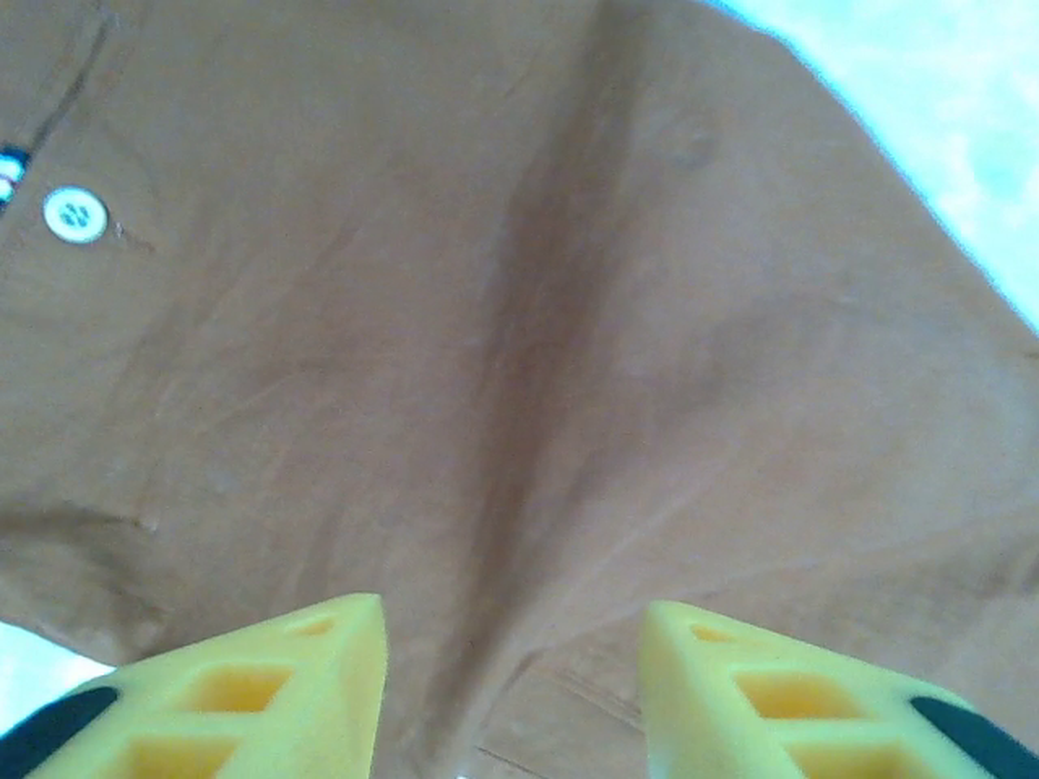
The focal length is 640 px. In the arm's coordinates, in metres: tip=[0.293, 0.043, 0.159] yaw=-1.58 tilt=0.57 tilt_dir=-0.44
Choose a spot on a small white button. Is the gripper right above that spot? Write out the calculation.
Small white button: at (73, 211)
Going straight down, the gripper lands at: (410, 512)
Gap right in the image: about -0.113 m
Gap up in the image: about 0.102 m
Image right, in the arm's axes = (cos(yaw), sin(yaw)) = (cos(-1.58), sin(-1.58)) = (-0.009, -1.000)
Image up, in the arm's axes = (-sin(yaw), cos(yaw)) = (1.000, -0.009)
Move = gap right * image right + gap up * image up = -0.113 * (-0.009, -1.000) + 0.102 * (1.000, -0.009) = (0.103, 0.112) m
Goal = tip + move = (0.293, 0.043) + (0.103, 0.112) = (0.396, 0.155) m
Length of the move = sqrt(0.103^2 + 0.112^2) = 0.152 m
Lined up (within 0.02 m)? 0.152 >= 0.02, so no
